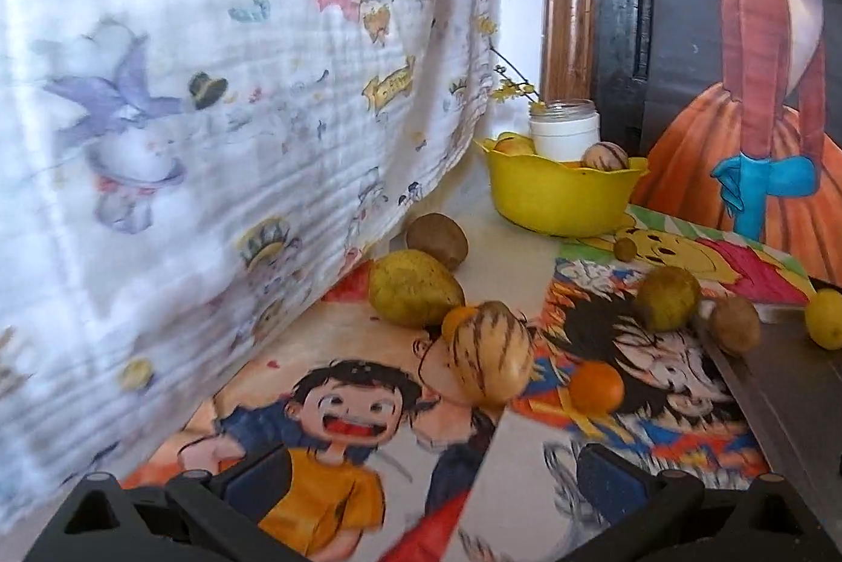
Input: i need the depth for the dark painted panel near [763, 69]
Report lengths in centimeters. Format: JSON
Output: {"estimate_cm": 56.3}
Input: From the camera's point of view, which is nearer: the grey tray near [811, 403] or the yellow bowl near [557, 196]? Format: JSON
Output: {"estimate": "grey tray"}
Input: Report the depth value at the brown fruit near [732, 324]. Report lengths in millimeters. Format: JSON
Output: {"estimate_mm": 293}
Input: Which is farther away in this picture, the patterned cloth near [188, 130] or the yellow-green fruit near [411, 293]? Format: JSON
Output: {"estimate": "yellow-green fruit"}
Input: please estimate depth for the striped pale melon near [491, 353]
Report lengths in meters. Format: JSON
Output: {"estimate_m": 0.235}
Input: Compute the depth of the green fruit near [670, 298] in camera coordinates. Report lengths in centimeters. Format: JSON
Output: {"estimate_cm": 31.3}
